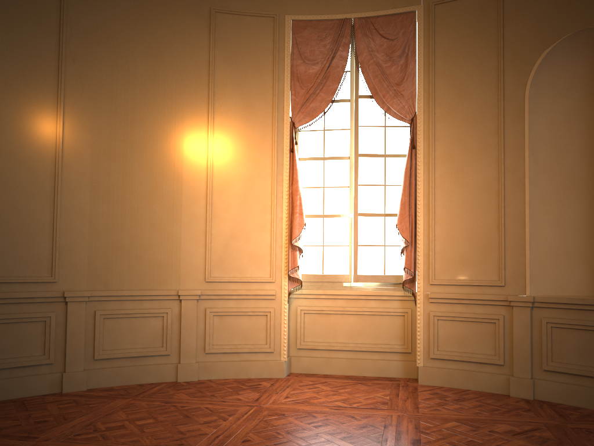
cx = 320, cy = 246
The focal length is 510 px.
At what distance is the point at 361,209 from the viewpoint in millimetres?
5360

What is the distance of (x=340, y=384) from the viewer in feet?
16.3

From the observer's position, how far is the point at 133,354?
4874 mm

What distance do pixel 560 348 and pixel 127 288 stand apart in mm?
3928

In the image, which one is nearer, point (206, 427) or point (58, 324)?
point (206, 427)

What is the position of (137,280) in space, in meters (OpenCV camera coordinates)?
(-1.76, 0.33, 4.94)

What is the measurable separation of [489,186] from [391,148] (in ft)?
3.68

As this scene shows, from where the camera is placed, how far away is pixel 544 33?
455 centimetres

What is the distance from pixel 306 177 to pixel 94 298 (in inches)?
95.8

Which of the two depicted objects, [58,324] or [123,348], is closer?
[58,324]

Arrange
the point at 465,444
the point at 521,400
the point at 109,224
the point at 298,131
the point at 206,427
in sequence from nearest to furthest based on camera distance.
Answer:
the point at 465,444 < the point at 206,427 < the point at 521,400 < the point at 109,224 < the point at 298,131

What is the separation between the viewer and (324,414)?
3.91 metres

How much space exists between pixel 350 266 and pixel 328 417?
75.6 inches

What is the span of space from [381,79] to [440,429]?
343cm

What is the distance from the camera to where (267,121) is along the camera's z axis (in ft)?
17.6

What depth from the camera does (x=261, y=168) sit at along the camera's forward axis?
5323 mm

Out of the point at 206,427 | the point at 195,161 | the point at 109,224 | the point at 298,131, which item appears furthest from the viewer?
the point at 298,131

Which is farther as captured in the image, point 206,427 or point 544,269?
point 544,269

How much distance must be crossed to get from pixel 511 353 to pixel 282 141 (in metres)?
3.03

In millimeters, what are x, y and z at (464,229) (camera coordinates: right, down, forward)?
(1371, -162, 4891)

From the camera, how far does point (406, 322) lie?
209 inches

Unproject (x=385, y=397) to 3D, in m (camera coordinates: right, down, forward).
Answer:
(0.56, 1.31, 4.47)

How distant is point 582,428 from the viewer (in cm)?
363
